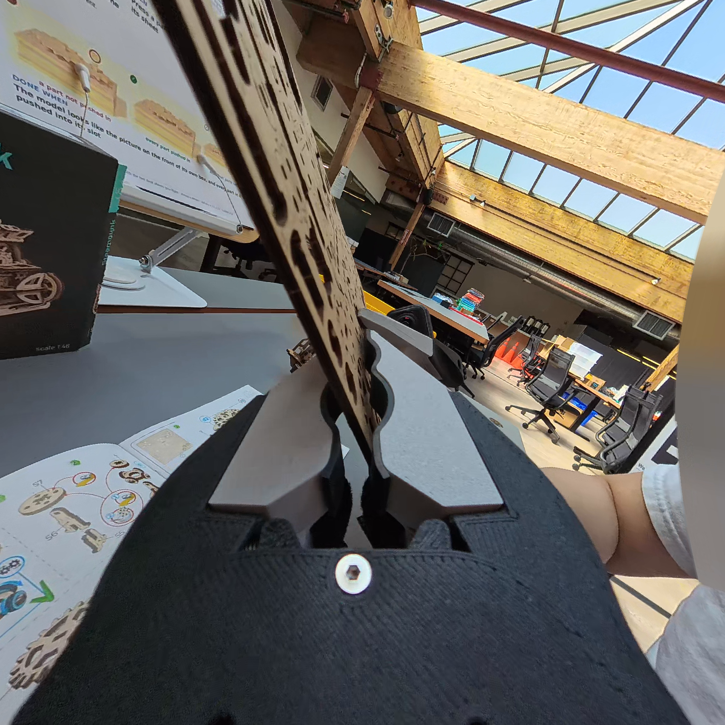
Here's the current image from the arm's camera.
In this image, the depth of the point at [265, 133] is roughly 6 cm.
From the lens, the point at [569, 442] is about 398 cm away.
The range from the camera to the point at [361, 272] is 432 cm.
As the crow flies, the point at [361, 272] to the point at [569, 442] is 359 cm.
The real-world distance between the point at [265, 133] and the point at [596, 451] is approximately 532 cm.
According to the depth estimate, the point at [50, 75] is 25 cm from the camera.
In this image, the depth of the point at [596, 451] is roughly 413 cm.
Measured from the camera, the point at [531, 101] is 355 cm away.
